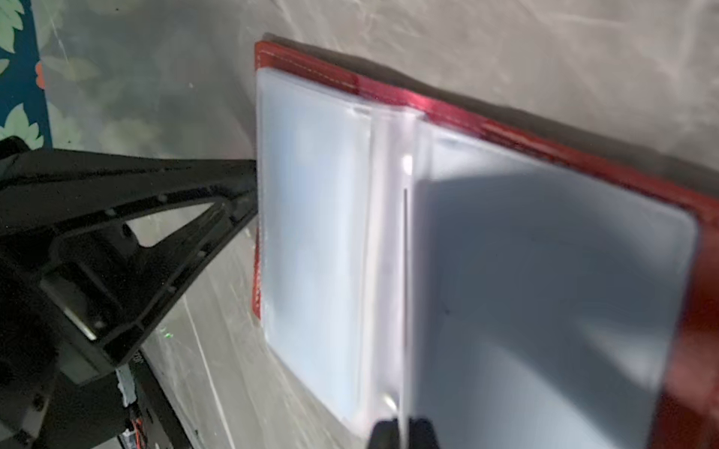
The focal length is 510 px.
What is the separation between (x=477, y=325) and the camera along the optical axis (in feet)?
0.388

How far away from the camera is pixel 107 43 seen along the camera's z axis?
12.66 inches

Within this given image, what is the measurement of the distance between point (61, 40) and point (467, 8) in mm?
428

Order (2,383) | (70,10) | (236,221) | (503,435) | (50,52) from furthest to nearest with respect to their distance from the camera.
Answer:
(50,52) > (70,10) > (236,221) > (2,383) > (503,435)

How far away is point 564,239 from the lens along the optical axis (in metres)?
0.096

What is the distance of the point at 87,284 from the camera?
0.179 meters

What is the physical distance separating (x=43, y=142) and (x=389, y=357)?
620mm

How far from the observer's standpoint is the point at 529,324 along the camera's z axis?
10.7 cm

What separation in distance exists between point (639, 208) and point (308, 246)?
0.103 m

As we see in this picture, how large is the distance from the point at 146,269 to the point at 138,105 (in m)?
0.146

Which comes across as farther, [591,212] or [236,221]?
[236,221]

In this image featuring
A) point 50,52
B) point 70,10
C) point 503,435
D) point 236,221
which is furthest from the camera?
point 50,52

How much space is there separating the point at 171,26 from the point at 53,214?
0.110 metres

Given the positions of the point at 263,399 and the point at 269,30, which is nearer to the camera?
the point at 269,30

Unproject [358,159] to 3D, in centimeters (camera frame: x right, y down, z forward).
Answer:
(0.0, -1.7, 13.6)

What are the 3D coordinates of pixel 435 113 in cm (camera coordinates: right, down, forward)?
(1.8, -2.5, 11.7)

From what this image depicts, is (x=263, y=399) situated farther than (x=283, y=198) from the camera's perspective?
Yes

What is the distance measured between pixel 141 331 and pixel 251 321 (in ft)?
0.180

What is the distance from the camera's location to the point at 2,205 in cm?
16.3

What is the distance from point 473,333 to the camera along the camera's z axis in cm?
12.0

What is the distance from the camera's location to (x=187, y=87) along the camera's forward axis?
0.236m

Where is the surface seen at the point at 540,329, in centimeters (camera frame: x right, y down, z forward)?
(3.8, 2.0, 10.5)

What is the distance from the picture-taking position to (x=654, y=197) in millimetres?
83
